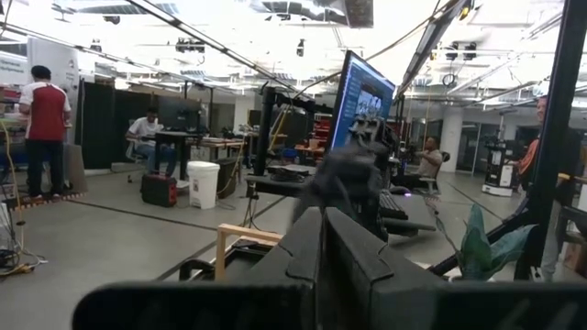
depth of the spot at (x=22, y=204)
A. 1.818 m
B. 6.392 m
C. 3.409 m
C
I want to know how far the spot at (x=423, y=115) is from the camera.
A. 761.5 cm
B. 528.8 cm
B
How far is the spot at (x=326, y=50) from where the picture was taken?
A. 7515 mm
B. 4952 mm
B
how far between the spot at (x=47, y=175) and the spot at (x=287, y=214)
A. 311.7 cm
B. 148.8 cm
A
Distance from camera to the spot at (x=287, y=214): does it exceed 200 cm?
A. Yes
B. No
A
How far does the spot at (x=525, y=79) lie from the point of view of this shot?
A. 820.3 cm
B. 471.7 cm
B
